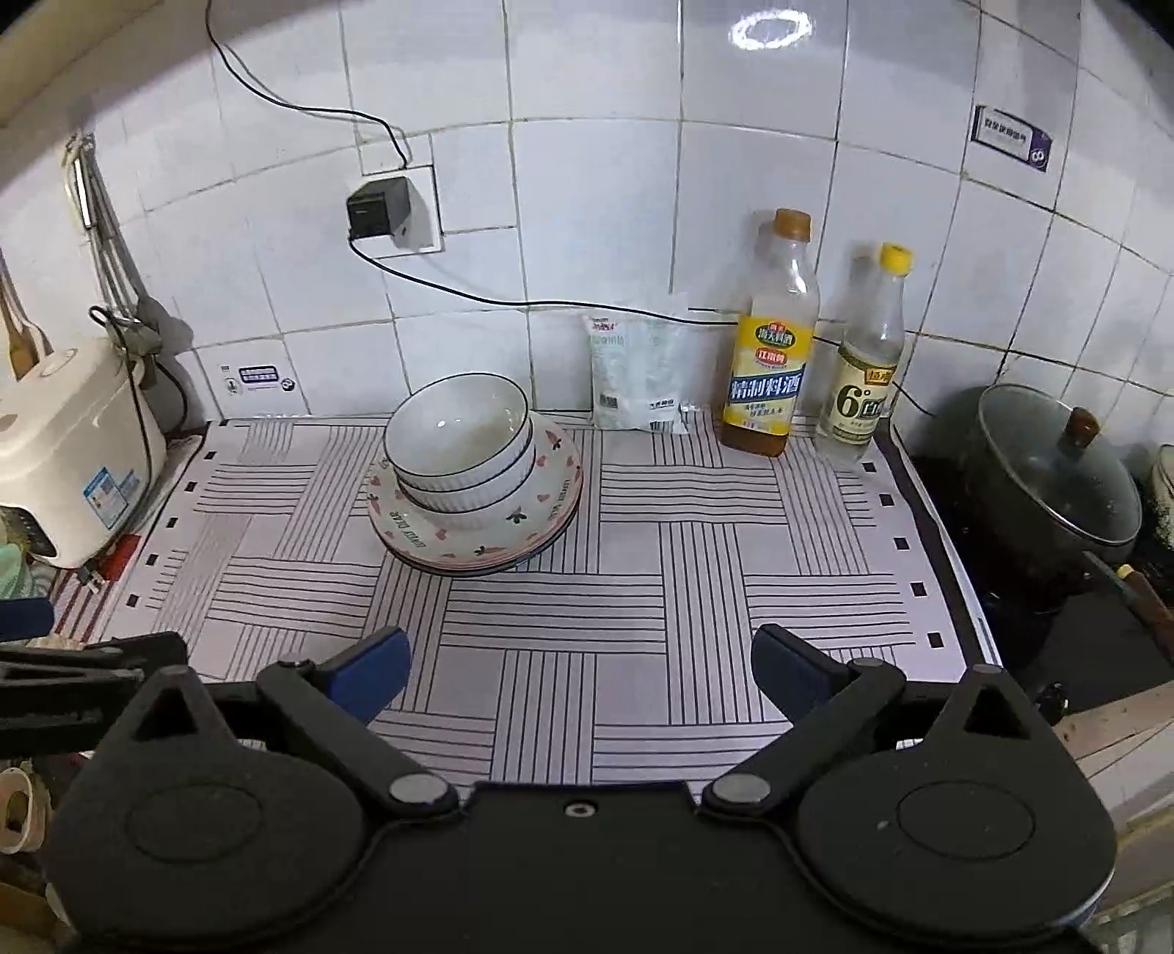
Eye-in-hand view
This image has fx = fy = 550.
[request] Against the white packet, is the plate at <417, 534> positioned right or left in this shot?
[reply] left
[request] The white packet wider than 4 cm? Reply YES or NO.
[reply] YES
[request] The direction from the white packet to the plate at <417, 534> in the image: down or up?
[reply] down
